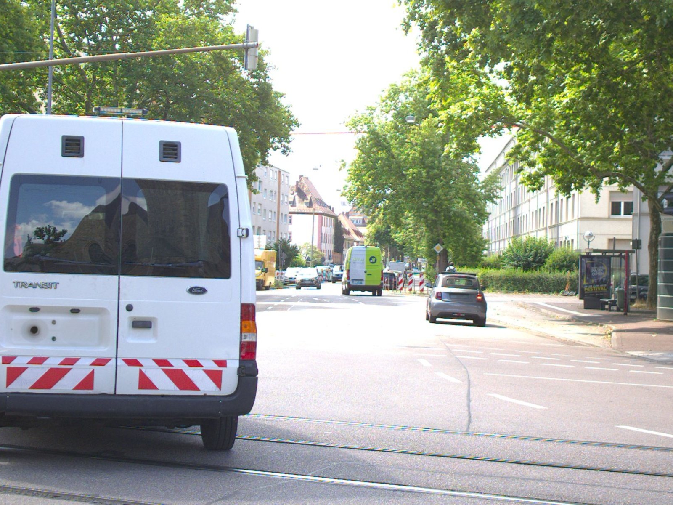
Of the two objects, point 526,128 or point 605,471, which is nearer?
point 605,471

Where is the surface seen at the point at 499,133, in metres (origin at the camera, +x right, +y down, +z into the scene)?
(6.40, -4.63, 56.62)

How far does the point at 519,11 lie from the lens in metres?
30.9

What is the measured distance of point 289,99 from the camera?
68.3 meters

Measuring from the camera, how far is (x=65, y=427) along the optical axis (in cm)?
971

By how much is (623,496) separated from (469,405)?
565cm

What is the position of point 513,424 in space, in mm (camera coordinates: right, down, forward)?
(1588, 1532, 12940)

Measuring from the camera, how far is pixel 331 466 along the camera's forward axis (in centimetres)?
991

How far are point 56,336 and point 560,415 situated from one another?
627 cm

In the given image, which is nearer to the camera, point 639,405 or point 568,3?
point 639,405

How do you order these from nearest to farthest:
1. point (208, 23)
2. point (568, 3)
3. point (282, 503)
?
point (282, 503), point (568, 3), point (208, 23)

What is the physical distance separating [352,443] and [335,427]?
3.62 feet

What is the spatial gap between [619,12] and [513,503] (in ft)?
91.0

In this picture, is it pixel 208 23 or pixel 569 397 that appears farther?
pixel 208 23

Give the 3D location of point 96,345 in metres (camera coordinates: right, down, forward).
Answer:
(-1.51, 0.58, 9.06)

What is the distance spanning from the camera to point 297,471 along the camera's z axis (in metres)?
9.65

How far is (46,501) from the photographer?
8.44 meters

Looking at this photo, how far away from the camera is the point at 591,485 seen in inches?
367

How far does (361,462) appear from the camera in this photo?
32.7 feet

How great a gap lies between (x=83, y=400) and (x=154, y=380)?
0.46 meters

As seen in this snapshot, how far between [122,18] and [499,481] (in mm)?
64299

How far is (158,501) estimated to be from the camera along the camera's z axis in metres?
8.63

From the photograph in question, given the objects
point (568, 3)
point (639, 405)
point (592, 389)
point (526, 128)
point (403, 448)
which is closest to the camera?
point (403, 448)
